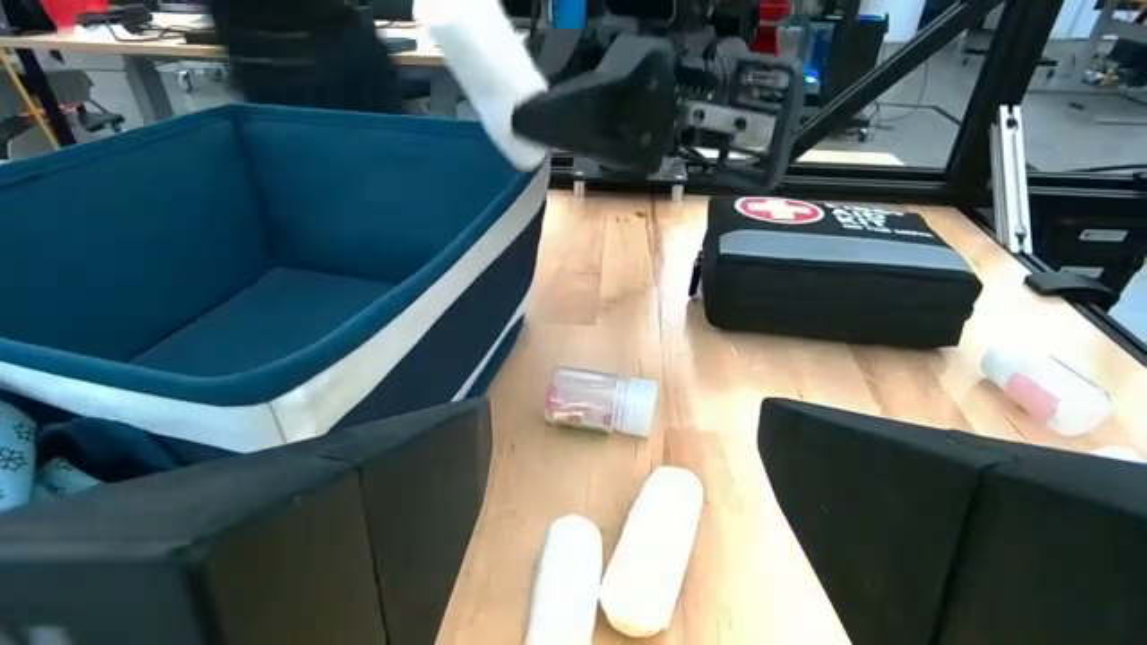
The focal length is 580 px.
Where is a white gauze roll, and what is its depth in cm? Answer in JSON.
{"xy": [647, 567], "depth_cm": 24.4}
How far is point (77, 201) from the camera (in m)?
0.34
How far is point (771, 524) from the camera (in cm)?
28.7
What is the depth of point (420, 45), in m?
1.76
